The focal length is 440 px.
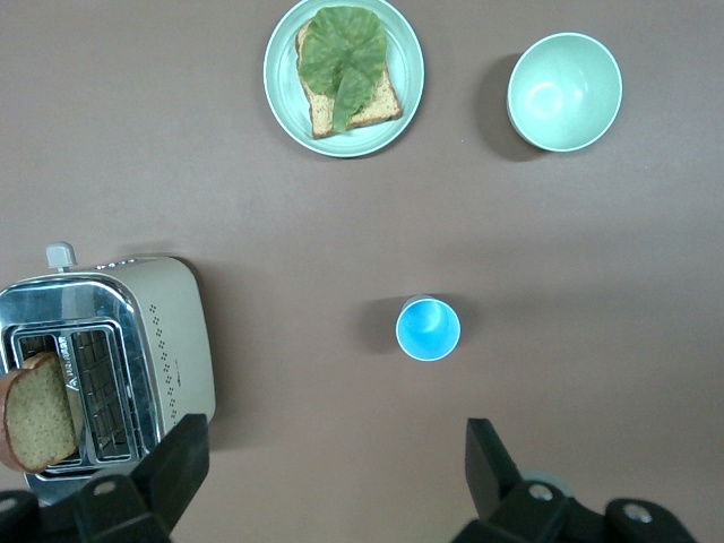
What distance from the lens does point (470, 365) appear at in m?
0.621

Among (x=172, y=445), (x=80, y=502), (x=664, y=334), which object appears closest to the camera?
(x=80, y=502)

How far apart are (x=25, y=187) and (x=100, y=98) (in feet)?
0.518

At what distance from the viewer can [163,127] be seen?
57.2cm

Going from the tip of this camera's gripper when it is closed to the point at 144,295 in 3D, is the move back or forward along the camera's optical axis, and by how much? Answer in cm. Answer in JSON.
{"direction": "forward", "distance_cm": 29.1}

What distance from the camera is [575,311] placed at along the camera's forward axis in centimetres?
60.9

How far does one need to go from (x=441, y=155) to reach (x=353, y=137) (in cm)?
11.8

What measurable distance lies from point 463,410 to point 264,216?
391 mm

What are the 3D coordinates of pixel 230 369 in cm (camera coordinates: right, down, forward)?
(-19.2, 13.2, 62.2)

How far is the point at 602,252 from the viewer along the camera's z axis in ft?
1.957

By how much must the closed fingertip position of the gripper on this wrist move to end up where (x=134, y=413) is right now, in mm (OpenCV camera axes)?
(-230, 80, 288)

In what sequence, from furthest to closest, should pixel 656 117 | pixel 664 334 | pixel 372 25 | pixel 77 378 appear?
pixel 664 334 → pixel 656 117 → pixel 372 25 → pixel 77 378

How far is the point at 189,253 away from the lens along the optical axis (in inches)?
23.52

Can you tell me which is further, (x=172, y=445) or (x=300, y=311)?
(x=300, y=311)

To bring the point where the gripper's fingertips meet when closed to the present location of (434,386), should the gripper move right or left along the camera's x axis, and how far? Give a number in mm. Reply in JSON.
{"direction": "right", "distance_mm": 109}

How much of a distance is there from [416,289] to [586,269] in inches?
9.25

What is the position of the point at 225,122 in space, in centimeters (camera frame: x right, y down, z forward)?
(-18.3, -20.1, 57.2)

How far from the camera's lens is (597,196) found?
1.920ft

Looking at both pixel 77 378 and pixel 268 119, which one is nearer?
pixel 77 378

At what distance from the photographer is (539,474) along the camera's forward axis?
645mm

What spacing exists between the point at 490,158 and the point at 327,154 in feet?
0.704

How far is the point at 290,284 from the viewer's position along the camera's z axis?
0.604 meters

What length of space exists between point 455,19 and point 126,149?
46.0cm

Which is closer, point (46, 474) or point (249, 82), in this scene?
point (46, 474)

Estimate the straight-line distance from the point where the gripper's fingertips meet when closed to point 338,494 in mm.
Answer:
554

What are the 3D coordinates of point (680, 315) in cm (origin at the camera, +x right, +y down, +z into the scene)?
(44.2, 5.4, 60.9)

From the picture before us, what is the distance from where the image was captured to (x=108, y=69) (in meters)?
0.562
